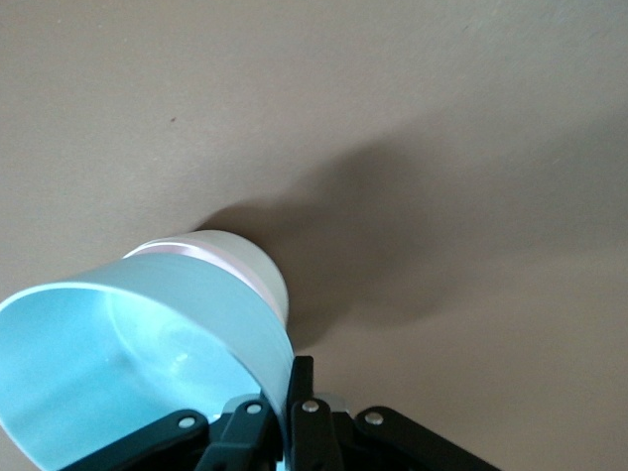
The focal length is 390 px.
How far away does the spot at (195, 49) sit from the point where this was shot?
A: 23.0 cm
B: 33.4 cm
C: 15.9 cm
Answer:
A
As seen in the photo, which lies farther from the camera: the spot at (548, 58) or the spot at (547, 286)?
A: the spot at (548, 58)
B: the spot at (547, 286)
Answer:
B
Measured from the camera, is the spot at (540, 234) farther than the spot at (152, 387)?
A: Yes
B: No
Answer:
A
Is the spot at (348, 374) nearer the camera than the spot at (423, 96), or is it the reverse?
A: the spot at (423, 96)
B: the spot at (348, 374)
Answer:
A
